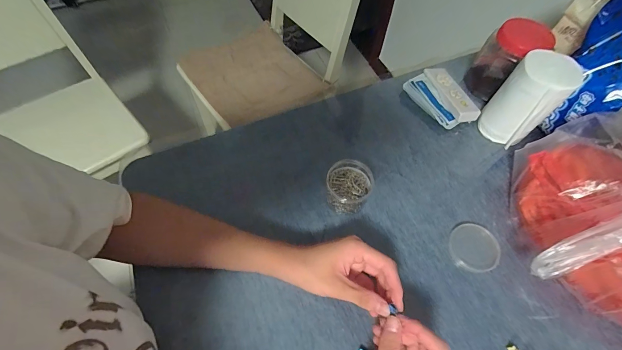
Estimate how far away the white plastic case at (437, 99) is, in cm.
54.1
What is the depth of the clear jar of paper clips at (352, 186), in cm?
43.2
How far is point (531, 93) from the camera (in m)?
0.434
